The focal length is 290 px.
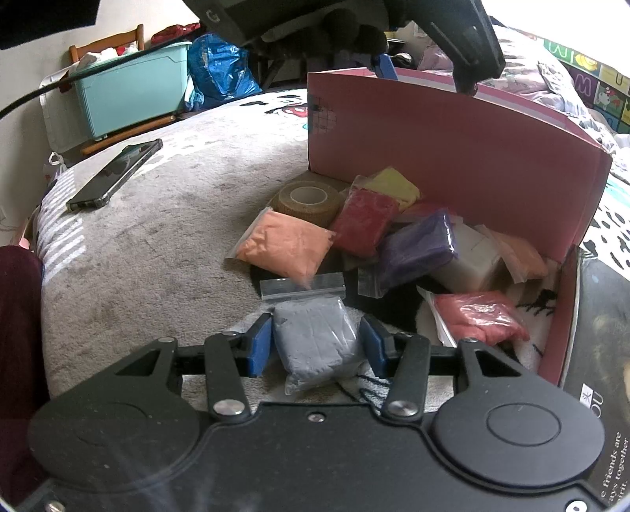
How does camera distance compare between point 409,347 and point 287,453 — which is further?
point 409,347

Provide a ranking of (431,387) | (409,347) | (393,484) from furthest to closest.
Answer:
(431,387) > (409,347) > (393,484)

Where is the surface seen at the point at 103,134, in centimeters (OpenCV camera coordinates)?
(-80.1, -45.0, 82.1)

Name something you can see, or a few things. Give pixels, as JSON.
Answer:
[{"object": "dark red sleeve", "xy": [17, 314]}]

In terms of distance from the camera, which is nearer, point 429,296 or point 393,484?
point 393,484

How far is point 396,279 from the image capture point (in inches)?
6.46

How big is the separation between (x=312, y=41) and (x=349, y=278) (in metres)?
0.137

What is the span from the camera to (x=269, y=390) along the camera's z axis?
118 millimetres

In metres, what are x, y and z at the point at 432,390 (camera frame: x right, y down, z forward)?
(0.055, 0.065, 0.121)

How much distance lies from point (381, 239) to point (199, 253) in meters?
0.126

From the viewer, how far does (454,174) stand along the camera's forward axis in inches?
8.18

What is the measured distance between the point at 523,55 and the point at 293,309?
1.288 meters

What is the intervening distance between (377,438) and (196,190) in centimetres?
27.4

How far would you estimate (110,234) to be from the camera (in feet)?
0.721

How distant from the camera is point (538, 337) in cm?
13.8

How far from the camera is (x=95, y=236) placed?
0.220m

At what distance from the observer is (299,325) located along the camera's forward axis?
12.3cm

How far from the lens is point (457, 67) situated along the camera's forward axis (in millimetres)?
154
